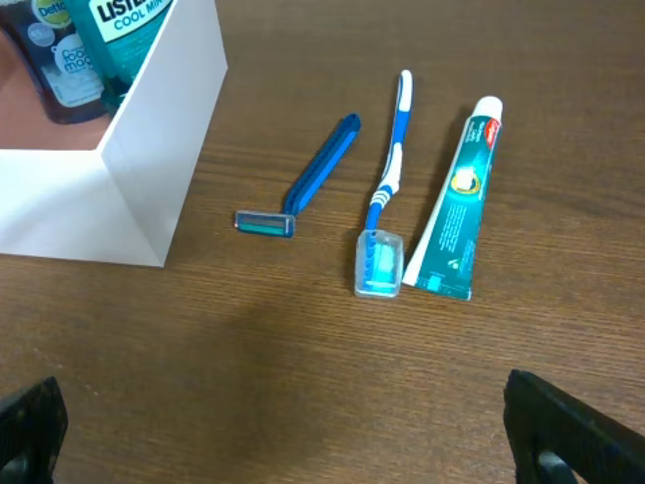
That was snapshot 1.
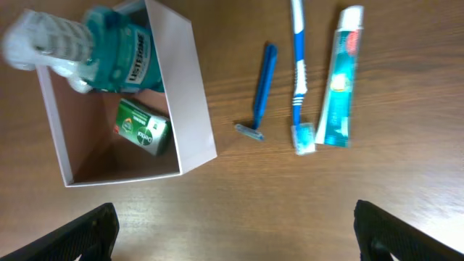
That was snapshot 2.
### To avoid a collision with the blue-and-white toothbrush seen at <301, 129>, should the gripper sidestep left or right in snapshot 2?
left

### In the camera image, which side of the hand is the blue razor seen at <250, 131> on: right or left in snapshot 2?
right

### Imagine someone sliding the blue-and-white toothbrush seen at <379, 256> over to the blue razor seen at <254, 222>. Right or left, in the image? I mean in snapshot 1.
left

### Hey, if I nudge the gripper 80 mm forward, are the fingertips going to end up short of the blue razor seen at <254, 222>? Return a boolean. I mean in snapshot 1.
True

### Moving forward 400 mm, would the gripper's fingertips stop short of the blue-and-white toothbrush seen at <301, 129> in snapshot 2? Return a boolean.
False

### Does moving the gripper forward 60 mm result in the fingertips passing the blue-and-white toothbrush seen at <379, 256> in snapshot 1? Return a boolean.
False

